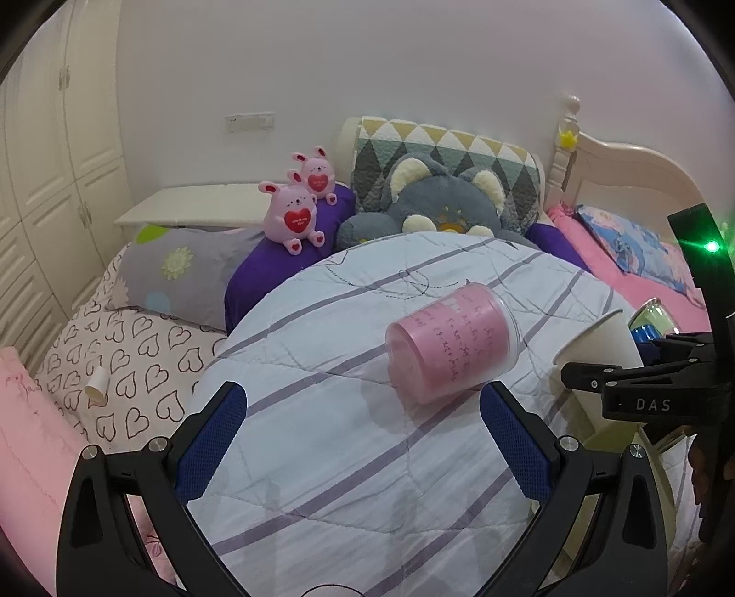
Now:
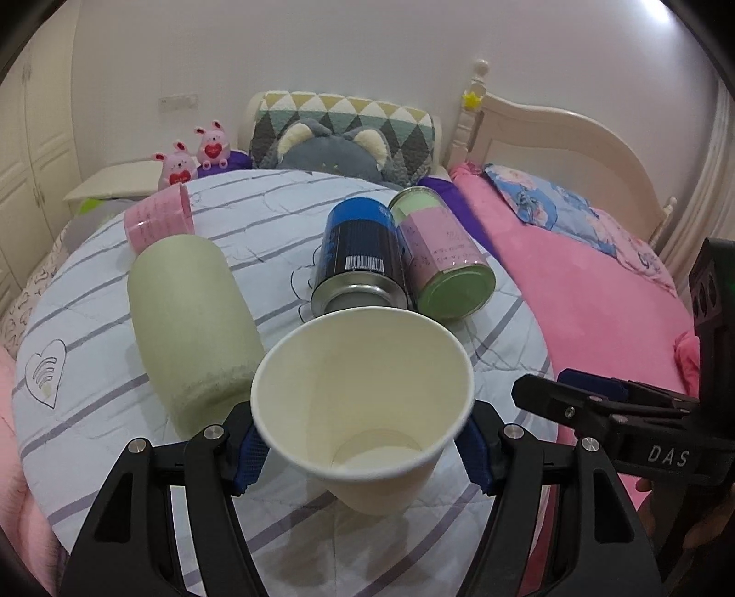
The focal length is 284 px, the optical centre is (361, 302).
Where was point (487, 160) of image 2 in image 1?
[578, 200]
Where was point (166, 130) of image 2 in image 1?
[235, 152]
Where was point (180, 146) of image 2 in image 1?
[297, 177]
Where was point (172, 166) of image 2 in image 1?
[289, 201]
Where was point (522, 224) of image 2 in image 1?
[622, 273]
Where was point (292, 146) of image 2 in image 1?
[407, 184]
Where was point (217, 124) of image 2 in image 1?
[321, 152]
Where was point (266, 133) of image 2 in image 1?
[370, 166]
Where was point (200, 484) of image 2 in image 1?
on the gripper
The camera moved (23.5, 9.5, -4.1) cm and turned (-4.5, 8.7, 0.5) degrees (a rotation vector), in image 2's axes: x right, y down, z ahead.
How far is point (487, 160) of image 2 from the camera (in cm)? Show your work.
Match in image 1: (578, 200)
Lens distortion: too large to triangulate
Estimated depth ≈ 101.8 cm
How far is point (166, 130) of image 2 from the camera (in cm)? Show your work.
Match in image 1: (235, 152)
Lens distortion: too large to triangulate
Estimated depth ≈ 94.4 cm
